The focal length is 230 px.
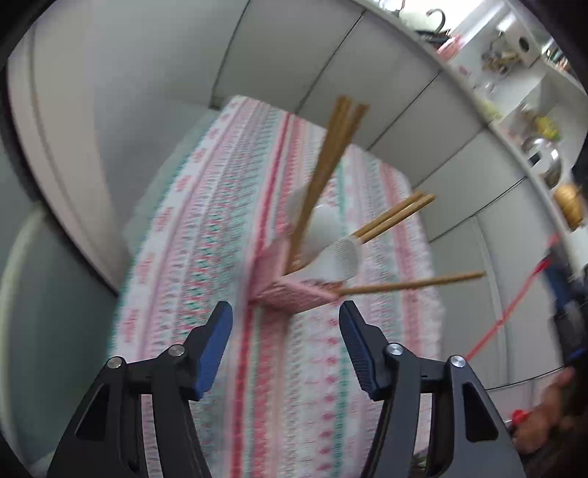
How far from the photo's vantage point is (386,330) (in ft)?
1.165

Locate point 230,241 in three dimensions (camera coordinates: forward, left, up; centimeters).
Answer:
(30.2, 7.7, 1.0)

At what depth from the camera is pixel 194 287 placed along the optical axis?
254 millimetres

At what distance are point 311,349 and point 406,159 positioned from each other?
3.718 feet

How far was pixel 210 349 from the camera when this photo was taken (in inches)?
3.13

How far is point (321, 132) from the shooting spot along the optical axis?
54.7cm

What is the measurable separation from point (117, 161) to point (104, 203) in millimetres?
262

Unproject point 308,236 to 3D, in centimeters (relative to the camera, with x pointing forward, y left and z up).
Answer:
(23.2, -2.1, 1.2)

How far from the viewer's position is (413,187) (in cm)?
117.8

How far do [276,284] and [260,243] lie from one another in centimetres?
12.3

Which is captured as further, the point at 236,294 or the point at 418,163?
the point at 418,163

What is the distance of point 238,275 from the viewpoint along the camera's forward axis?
0.286m

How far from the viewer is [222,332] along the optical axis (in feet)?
0.315

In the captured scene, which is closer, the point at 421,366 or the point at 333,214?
the point at 421,366

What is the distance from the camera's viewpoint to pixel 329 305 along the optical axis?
1.076 ft

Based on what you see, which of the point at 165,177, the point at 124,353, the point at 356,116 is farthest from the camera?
the point at 165,177

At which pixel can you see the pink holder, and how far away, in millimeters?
(294, 291), 213 millimeters

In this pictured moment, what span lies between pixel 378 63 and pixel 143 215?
3.380ft
